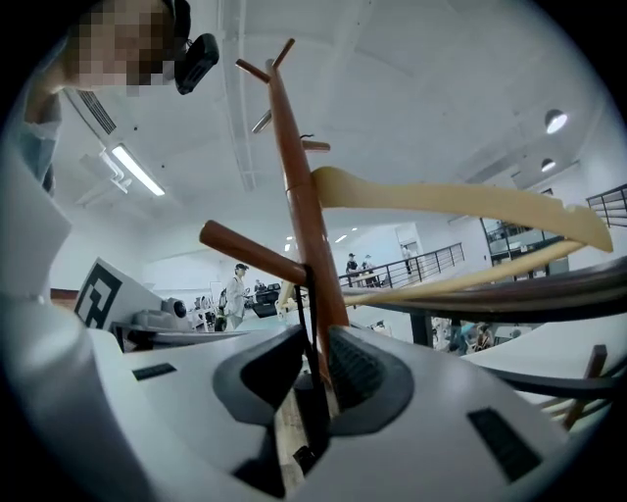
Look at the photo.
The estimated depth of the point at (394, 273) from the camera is 12.2 feet.
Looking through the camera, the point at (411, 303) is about 1.4 feet away.
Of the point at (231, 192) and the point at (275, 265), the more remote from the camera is the point at (231, 192).
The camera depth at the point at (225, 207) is 9.6 feet.
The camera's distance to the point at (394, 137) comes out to 7.3 feet.
